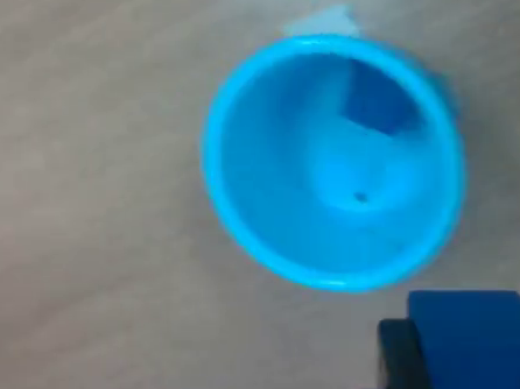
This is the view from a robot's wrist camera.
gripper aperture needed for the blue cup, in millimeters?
Something like 99 millimeters.

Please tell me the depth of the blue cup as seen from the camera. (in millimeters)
337 millimeters, roughly.

